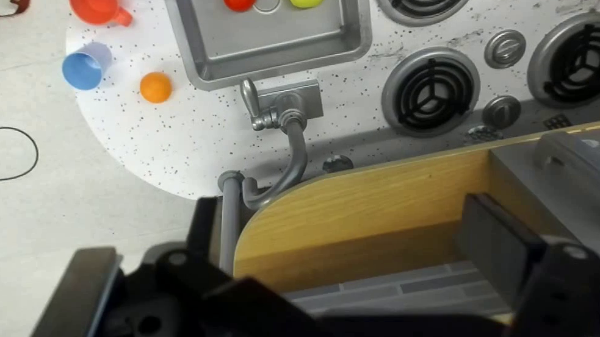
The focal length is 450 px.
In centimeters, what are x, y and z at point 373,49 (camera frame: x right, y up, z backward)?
(9.6, 15.6, -59.4)

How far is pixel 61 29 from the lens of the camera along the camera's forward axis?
107.4 cm

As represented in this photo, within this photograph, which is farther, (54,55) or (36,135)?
(36,135)

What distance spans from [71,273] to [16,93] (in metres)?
1.273

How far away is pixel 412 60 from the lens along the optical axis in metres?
0.597

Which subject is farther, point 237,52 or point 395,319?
point 237,52

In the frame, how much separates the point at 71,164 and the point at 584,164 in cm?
126.7

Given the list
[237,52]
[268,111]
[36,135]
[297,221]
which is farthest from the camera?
[36,135]

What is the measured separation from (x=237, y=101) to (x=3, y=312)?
1441mm

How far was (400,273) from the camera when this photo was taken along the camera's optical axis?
456mm

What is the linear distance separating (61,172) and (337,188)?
1.127 meters

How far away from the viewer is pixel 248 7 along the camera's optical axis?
0.593 m

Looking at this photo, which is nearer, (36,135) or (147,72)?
(147,72)

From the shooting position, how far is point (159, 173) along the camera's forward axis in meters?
0.664

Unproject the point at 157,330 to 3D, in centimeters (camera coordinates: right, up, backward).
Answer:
(-3.7, -4.1, -11.3)

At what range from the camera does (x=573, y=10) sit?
1.928 feet

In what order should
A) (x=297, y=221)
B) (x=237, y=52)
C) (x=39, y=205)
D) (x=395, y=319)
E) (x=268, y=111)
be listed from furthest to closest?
(x=39, y=205), (x=237, y=52), (x=268, y=111), (x=297, y=221), (x=395, y=319)

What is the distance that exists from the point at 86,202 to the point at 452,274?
3.918 ft

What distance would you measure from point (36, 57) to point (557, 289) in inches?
50.35

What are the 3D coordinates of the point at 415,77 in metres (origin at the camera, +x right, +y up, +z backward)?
(0.153, 0.122, -0.606)

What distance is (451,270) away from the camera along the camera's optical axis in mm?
432

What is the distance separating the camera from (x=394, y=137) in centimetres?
65.8

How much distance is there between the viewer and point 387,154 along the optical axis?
67.0 cm
